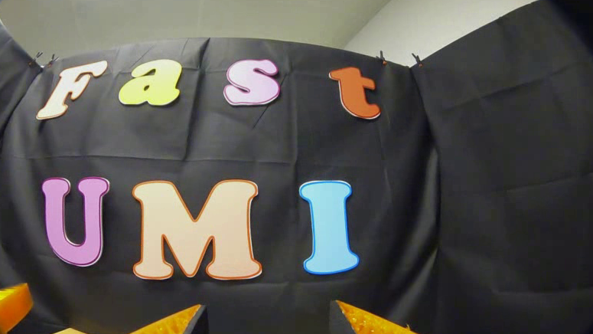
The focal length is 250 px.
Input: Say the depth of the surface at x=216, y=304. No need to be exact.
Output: The camera is 21 in from the surface at x=216, y=304.
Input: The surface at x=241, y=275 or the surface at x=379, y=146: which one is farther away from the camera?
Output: That would be the surface at x=379, y=146.
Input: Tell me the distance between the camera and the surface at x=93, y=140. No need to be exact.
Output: The camera is 22 in from the surface at x=93, y=140.
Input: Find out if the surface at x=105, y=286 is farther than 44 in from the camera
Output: No.
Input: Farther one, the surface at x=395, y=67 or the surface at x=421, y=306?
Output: I'd go with the surface at x=395, y=67.
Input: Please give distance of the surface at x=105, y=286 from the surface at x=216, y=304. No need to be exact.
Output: I'd say 14 in.
